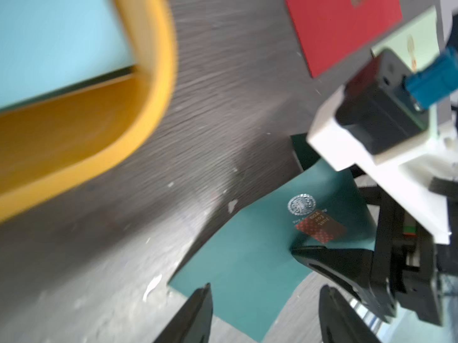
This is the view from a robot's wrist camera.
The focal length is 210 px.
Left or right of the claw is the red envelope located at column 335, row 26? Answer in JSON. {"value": "right"}
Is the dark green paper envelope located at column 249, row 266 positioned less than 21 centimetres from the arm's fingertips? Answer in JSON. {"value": true}
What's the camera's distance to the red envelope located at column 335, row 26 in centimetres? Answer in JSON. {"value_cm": 22.9}
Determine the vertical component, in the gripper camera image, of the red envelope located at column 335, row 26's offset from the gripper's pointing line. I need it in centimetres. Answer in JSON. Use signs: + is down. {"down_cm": -12.6}
